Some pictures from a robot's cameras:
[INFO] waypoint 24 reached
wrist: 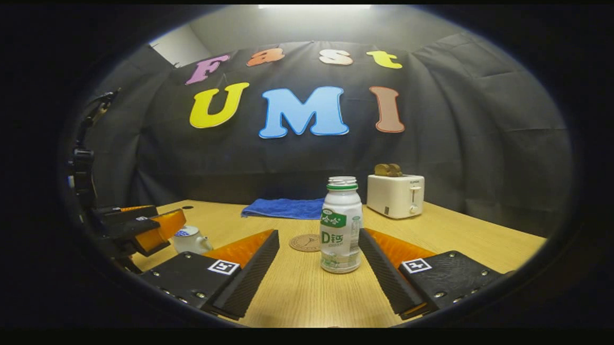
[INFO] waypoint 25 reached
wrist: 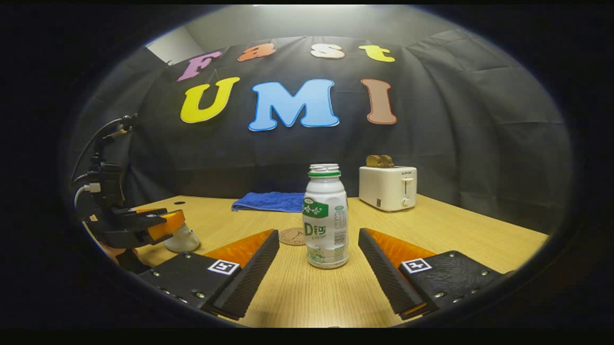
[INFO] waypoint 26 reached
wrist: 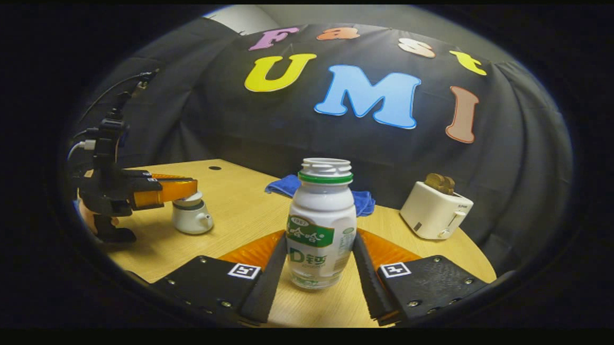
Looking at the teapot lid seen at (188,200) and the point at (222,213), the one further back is the point at (222,213).
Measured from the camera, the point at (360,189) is 593 mm away.
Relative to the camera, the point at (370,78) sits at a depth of 531 mm.
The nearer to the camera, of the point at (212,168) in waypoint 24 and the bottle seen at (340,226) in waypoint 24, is the bottle seen at (340,226) in waypoint 24.
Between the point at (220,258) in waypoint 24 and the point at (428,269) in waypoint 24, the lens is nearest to the point at (428,269) in waypoint 24.
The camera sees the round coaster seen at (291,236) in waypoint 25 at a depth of 317 mm.
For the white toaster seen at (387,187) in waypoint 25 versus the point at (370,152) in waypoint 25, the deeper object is the point at (370,152) in waypoint 25.
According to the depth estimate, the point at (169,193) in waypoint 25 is 692 mm from the camera.
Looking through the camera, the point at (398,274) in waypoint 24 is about 67 mm away.
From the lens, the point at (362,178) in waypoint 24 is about 660 mm away.
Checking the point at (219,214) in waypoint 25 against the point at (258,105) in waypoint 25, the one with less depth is the point at (219,214) in waypoint 25.
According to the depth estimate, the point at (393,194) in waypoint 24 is 426 mm from the camera.
